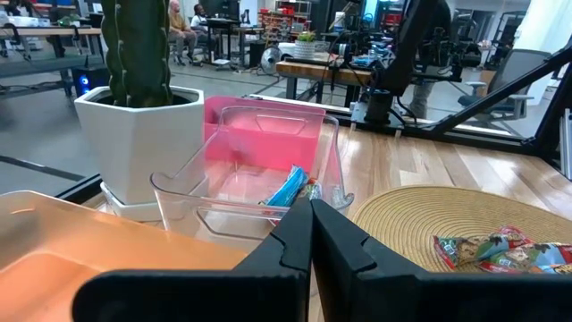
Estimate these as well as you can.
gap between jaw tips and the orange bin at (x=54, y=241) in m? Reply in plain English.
Looks like 0.322 metres.
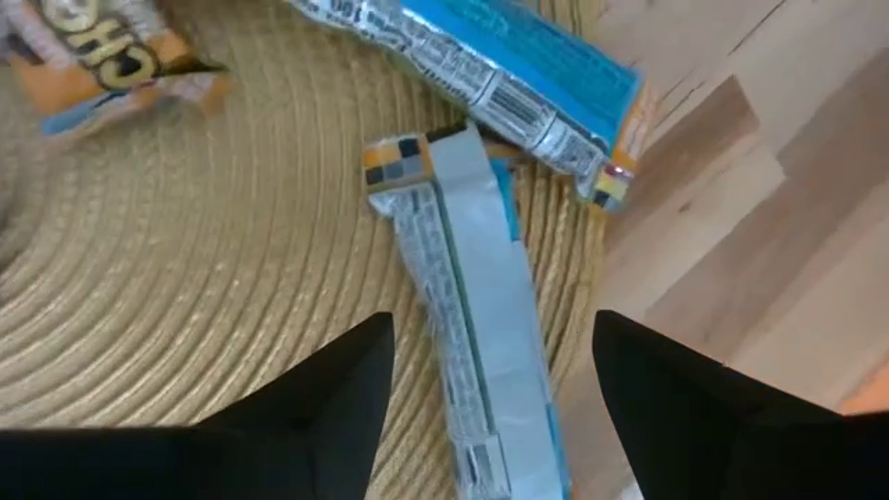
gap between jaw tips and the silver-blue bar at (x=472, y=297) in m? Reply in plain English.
Looks like 0.009 metres.
